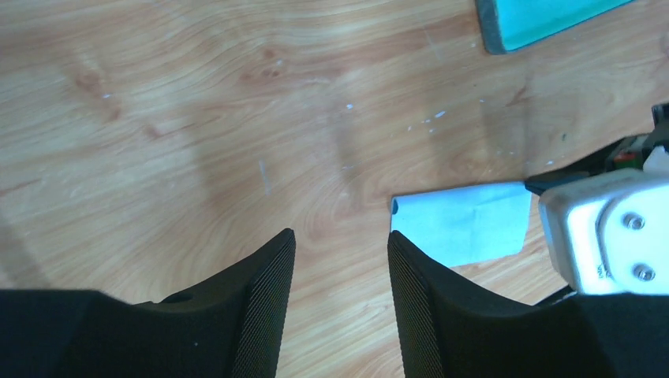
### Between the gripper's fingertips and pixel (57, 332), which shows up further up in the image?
the gripper's fingertips

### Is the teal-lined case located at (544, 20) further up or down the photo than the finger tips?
up

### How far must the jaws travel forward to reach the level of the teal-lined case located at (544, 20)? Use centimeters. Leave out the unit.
19

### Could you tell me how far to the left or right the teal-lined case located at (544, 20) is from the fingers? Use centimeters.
right: 15

